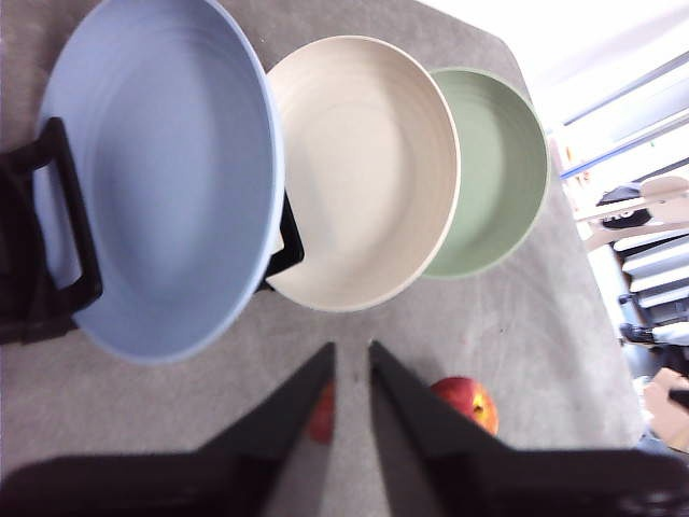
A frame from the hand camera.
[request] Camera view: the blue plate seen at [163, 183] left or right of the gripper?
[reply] Should be left.
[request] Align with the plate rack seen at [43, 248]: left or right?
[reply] Left, as far as I can tell.
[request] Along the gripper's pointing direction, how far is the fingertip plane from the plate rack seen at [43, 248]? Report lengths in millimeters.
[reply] About 181 millimeters along the axis.
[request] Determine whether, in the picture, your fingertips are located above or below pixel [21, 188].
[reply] In the picture, the fingertips are below pixel [21, 188].
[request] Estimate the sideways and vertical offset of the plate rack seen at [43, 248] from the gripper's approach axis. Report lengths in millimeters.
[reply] Shift 191 millimeters left and 29 millimeters down.
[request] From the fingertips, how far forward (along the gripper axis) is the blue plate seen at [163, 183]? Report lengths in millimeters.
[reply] About 174 millimeters along the axis.
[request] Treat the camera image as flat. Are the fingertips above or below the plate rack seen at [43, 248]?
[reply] In the camera image, the fingertips are below the plate rack seen at [43, 248].
